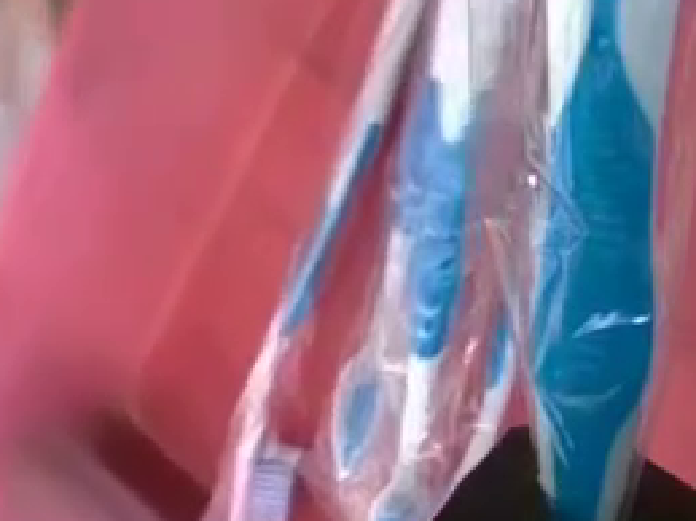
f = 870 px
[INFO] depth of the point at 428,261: 18.4 cm
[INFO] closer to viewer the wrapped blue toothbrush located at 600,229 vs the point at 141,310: the wrapped blue toothbrush located at 600,229
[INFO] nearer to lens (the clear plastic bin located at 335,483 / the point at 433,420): not in frame
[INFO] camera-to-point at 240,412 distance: 23.1 cm
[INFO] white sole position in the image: not in this picture
